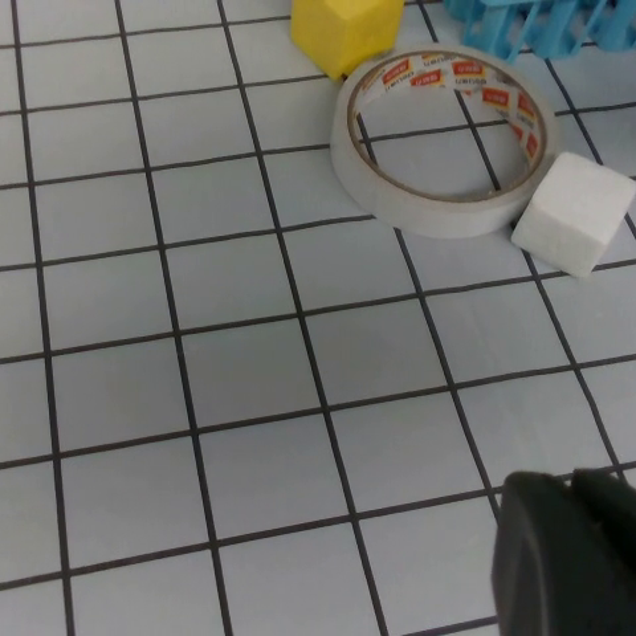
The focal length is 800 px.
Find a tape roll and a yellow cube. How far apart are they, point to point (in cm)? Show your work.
Tape roll: pixel (461, 69), depth ≈ 37.5 cm
Yellow cube: pixel (341, 33), depth ≈ 36.0 cm
Gap in the image plane ≈ 5.8 cm
Depth gap = 37.5 - 36.0 = 1.5 cm
Total distance = √(gap in the image plane² + depth gap²) = √(5.8² + 1.5²) = 6.0 cm
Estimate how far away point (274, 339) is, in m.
0.315
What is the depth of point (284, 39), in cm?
39.8
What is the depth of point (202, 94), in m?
0.378
